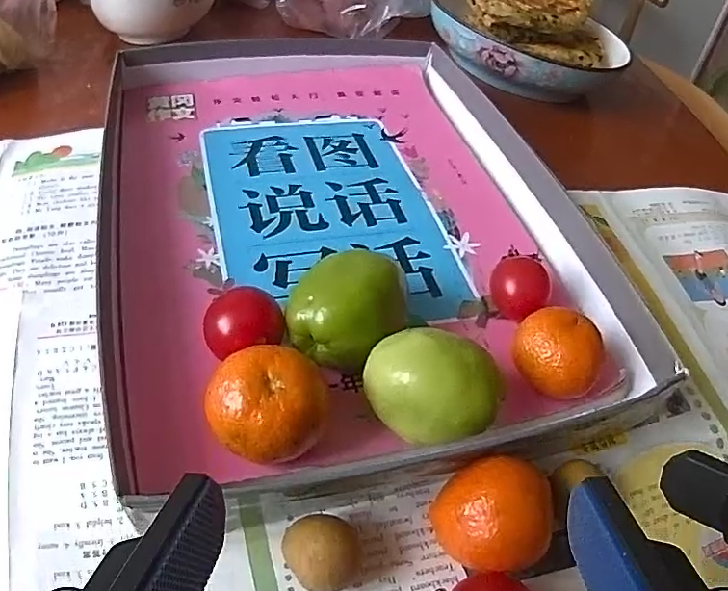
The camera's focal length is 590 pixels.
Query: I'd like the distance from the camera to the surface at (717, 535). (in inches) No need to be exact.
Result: 9
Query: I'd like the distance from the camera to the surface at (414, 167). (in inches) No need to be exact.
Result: 14
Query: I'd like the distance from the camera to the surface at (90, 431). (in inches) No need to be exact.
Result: 8
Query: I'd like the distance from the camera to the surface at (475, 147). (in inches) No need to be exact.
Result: 15
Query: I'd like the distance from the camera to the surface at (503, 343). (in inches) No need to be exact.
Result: 10
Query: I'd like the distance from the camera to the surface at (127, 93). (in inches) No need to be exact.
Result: 14
